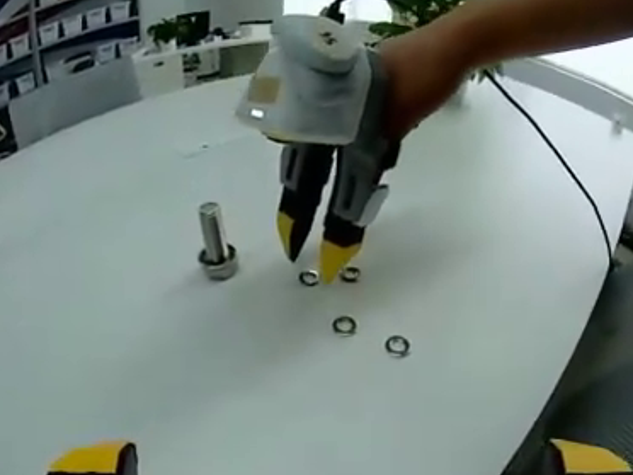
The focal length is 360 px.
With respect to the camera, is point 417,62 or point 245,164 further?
point 245,164

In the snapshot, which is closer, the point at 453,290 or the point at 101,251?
the point at 453,290

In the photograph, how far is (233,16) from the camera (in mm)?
3969

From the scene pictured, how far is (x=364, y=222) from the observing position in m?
0.26

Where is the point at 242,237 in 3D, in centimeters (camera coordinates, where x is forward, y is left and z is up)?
(36.3, 7.5, 0.1)

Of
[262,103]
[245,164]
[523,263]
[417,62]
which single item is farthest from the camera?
[245,164]

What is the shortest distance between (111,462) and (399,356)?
20.8cm

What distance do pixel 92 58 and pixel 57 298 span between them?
4323 mm

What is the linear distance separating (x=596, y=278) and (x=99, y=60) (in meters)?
4.62

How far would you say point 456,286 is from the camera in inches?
12.05

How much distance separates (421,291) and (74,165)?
2.130 feet

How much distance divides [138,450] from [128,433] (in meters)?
0.02

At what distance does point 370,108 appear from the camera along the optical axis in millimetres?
205

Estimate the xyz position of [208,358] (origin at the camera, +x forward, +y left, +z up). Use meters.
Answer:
(0.241, 0.079, -0.085)

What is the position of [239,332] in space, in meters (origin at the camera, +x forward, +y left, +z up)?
(0.261, 0.059, -0.071)

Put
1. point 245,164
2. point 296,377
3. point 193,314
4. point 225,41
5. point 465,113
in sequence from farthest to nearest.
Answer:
point 225,41, point 465,113, point 245,164, point 193,314, point 296,377

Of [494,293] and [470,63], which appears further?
[494,293]

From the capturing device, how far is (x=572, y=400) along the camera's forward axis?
0.21 m

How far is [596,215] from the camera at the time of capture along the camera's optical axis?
0.45 meters

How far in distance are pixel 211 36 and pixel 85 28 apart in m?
1.68

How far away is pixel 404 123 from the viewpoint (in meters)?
0.23

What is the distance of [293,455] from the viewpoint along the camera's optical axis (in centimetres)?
18.4

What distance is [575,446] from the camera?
0.08m
